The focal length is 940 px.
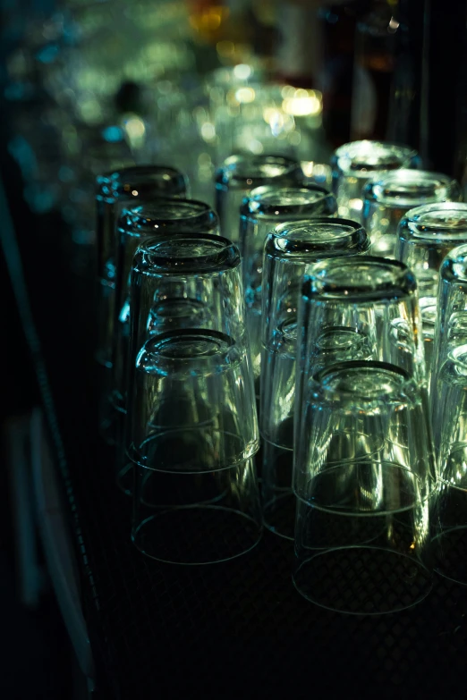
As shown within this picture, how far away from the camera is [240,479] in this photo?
0.78 m

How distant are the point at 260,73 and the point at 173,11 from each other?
702mm

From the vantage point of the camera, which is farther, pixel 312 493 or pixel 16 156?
pixel 16 156

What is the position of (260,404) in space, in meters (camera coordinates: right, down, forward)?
(0.02, 0.05, 0.79)

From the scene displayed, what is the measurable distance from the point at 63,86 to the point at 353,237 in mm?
1592

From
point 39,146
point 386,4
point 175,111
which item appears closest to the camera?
point 386,4

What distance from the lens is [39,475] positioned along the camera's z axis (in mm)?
1120

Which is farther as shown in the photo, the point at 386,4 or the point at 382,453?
the point at 386,4

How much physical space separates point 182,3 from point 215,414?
1860 mm

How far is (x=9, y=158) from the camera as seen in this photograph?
246 centimetres

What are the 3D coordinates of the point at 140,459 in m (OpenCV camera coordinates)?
(-0.07, 0.08, 0.73)

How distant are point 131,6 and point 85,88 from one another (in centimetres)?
37

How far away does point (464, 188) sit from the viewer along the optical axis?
3.37 feet

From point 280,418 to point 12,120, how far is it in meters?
1.88

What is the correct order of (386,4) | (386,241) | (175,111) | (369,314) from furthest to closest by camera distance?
(175,111) > (386,4) > (386,241) > (369,314)

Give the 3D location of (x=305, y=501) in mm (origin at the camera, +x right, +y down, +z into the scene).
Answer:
(50, 107, 660)

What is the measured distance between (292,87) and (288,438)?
3.41 feet

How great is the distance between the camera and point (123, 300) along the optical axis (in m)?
0.90

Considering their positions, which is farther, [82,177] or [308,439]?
[82,177]

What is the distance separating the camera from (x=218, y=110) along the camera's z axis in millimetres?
1489

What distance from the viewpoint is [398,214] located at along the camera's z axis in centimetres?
83

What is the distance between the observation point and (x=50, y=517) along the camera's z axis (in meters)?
1.04

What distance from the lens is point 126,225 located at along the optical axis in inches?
33.7
